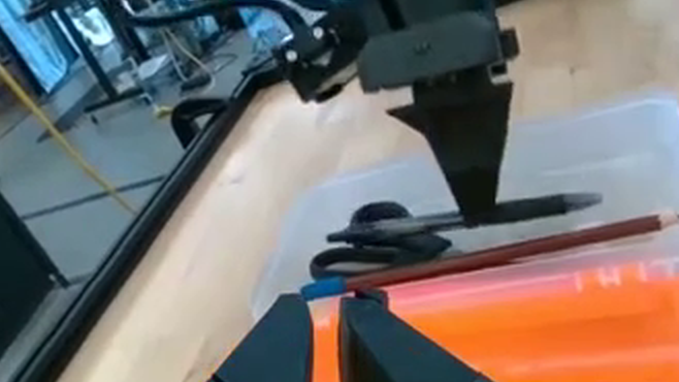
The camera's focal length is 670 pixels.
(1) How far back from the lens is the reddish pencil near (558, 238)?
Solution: Around 33.3 cm
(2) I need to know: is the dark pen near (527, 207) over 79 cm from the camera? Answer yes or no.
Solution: No
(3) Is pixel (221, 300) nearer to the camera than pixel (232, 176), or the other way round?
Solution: Pixel (221, 300)
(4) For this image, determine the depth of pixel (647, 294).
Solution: Around 26.8 cm
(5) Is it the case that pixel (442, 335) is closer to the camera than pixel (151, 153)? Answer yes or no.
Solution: Yes
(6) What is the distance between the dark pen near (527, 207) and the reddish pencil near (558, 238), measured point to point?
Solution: Around 2.7 cm
